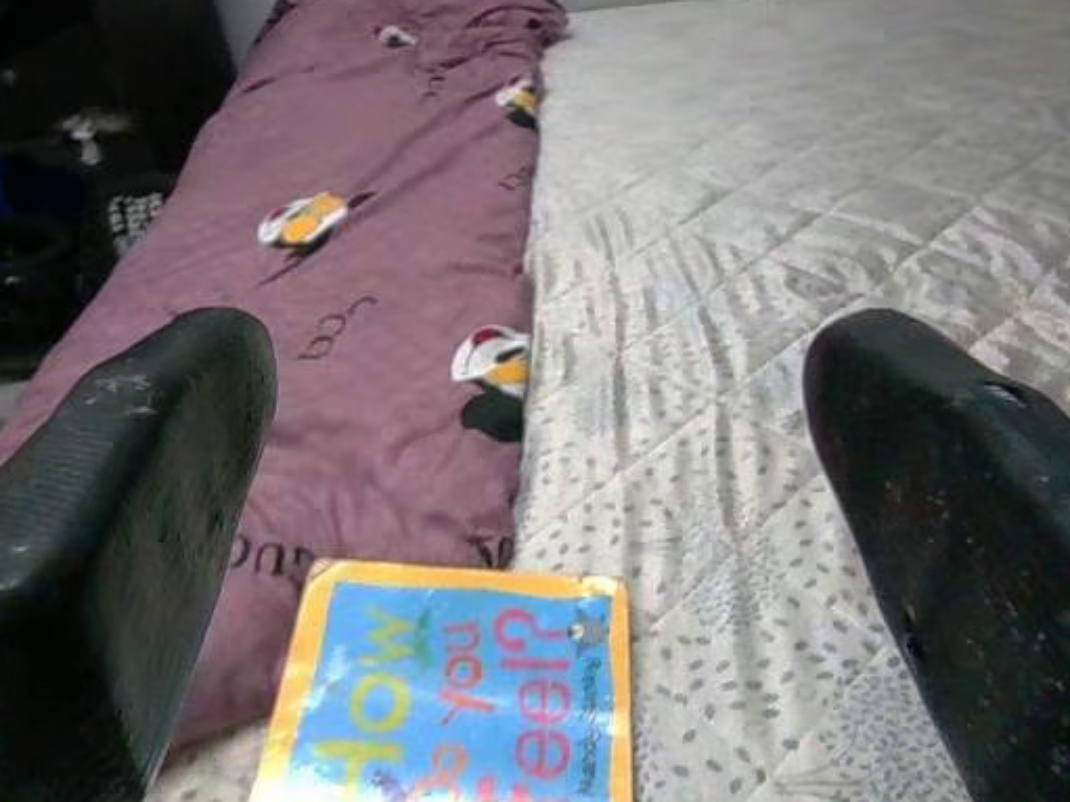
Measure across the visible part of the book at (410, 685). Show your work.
Physical size ≈ 17.9 cm
Edge pixels: (281, 685), (629, 685)
Apparent size = 629 - 281 = 348 px
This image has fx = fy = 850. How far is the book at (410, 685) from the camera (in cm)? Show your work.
Distance from the camera = focal length * physical size / apparent size = 850 * 17.9 / 348 = 43.7 cm
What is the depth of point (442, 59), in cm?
116.0
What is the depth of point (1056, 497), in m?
0.061
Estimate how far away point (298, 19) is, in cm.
128.4
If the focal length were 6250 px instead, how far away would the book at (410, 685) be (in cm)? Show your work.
Distance from the camera = focal length * physical size / apparent size = 6250 * 17.9 / 348 = 321.5 cm
